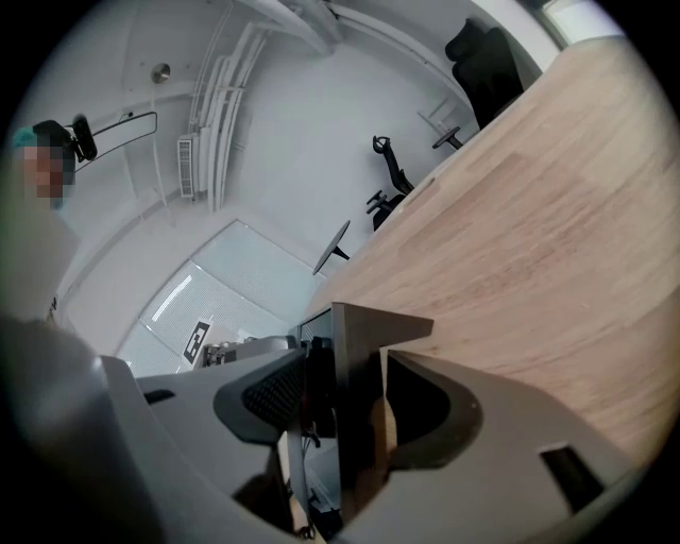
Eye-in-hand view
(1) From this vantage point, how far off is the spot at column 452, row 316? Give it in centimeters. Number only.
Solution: 12.7
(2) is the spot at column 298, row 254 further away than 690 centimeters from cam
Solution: No.
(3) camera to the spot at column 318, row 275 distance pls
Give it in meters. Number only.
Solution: 2.898
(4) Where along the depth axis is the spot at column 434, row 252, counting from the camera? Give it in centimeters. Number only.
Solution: 19.9
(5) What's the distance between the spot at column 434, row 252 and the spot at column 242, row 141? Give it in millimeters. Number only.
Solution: 2948
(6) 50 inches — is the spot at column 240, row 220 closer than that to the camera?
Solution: No.
